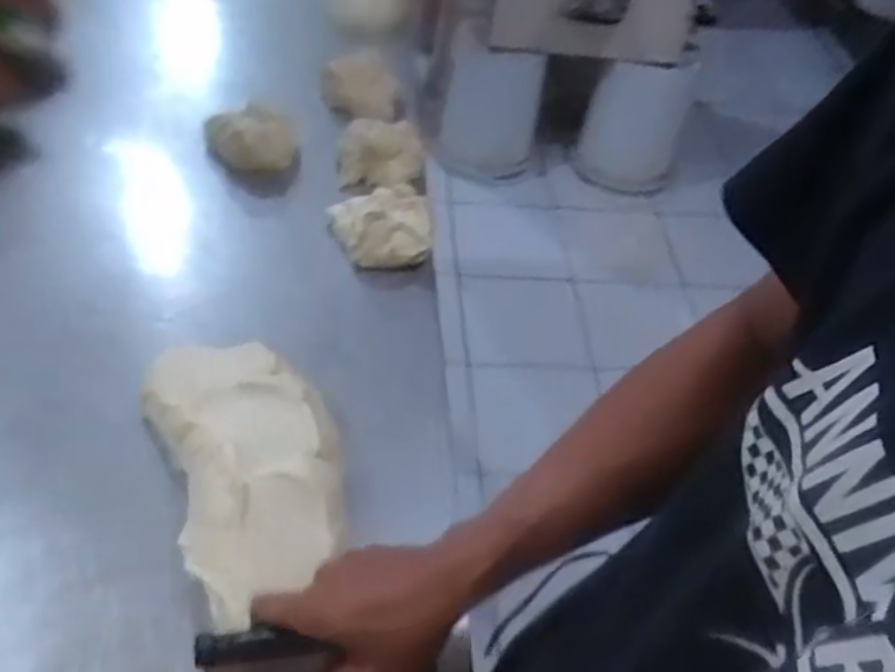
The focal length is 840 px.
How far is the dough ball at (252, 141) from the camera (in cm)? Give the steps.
Opposite edges: (204, 136), (298, 136)
Real span ≈ 11.0 cm
Span in the image = 298 - 204 = 94 px
Distance = focal length · real span / span in the image = 840 · 11.0 / 94 = 98.3 cm
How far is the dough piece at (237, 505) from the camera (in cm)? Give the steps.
Opposite edges: (171, 347), (244, 628)
Real span ≈ 23.4 cm
Span in the image = √((244 - 171)² + (628 - 347)²) = 290 px
Distance = focal length · real span / span in the image = 840 · 23.4 / 290 = 67.8 cm
